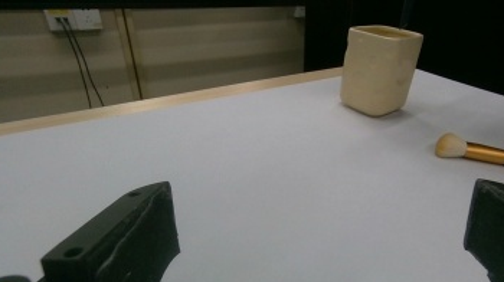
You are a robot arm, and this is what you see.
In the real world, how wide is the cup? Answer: 9.3 centimeters.
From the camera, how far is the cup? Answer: 39.2 centimeters.
